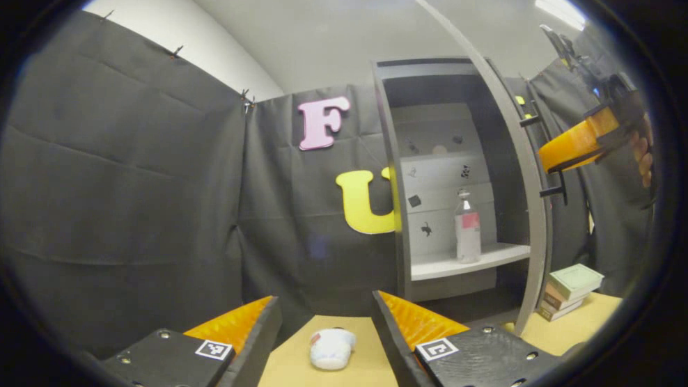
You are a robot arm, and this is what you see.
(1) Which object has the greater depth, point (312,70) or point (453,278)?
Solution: point (312,70)
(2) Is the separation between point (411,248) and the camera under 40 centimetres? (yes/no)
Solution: no
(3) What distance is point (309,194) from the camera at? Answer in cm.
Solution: 109.5 centimetres
